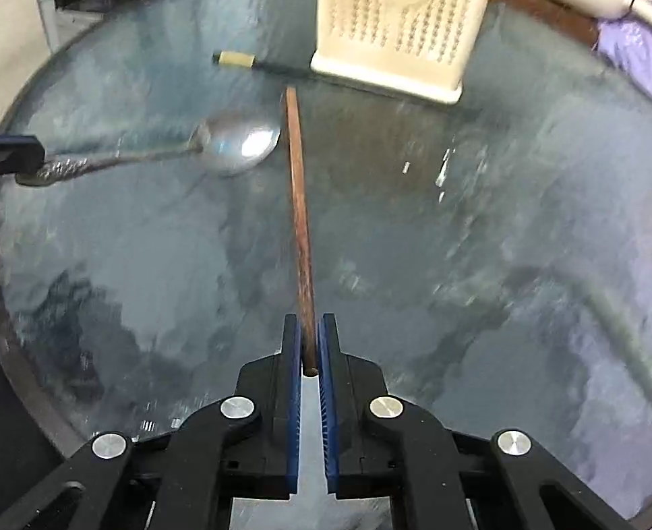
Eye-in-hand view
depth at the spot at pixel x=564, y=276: 9.0 inches
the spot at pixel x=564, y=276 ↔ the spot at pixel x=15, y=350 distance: 12.3 inches
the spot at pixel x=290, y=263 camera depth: 8.6 inches
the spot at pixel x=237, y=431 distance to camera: 2.8 inches
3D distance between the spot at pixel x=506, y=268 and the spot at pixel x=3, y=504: 16.5 inches
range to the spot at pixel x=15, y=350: 6.5 inches
